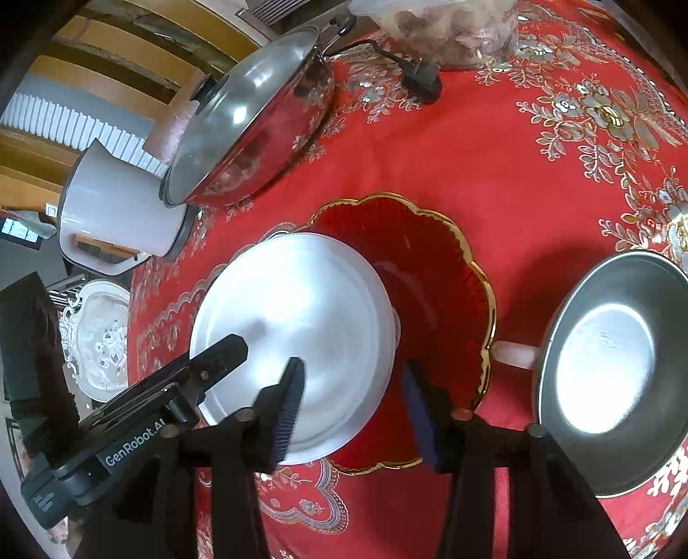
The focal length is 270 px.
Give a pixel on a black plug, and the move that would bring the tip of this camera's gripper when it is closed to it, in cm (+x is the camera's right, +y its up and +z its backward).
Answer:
[424,78], offset (5.7, 21.0, -2.2)

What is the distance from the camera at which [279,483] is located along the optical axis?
0.183 meters

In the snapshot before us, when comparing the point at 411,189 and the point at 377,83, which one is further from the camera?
the point at 377,83

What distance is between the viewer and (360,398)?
11.3cm

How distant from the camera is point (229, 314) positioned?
0.524 ft

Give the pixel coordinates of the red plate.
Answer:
(434, 267)

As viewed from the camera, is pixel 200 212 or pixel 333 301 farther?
pixel 200 212

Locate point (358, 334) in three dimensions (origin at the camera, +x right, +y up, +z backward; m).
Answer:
(0.004, -0.020, -0.136)

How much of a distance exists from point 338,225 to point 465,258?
3.28 inches

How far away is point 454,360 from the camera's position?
4.57 inches

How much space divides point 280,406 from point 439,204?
5.74 inches

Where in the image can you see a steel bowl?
[611,366]

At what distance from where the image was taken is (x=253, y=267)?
0.162m

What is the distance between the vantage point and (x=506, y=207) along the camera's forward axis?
13.3cm

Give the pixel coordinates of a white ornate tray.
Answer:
[97, 336]

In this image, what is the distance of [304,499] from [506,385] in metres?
0.178

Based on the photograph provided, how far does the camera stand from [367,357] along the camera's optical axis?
12.5cm

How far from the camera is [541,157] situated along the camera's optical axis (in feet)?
0.397

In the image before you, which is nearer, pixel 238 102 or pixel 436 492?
pixel 436 492

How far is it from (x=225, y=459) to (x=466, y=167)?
195 millimetres

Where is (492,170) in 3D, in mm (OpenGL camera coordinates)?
(92, 81, -139)
